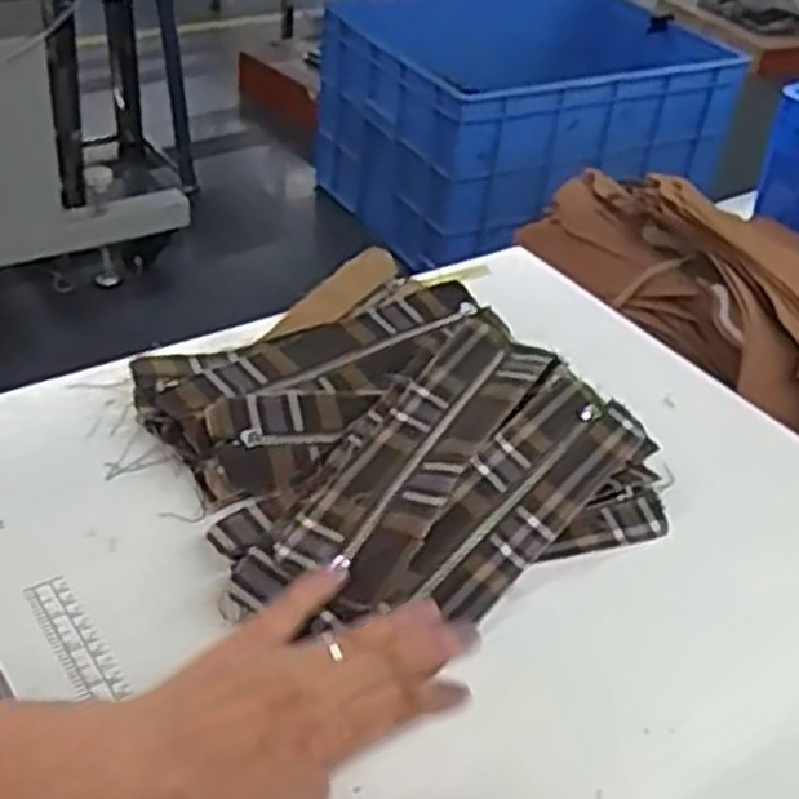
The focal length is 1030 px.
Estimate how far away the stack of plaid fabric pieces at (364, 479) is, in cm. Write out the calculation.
Opposite edges: (207, 540), (632, 414)
Real size ≈ 27.6 cm
Size in pixels = √((632 - 207)² + (540 - 414)²) = 443 px
Distance = focal length · real size / size in pixels = 1030 · 27.6 / 443 = 64.2 cm
